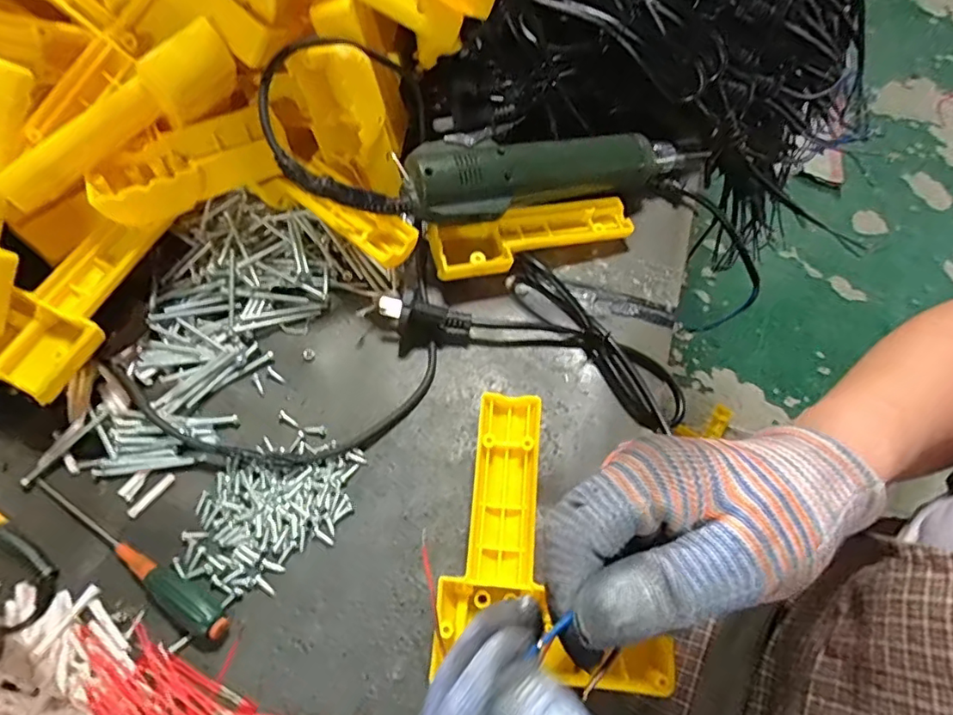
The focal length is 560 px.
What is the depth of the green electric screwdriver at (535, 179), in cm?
39.8
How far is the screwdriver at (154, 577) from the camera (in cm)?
30.2
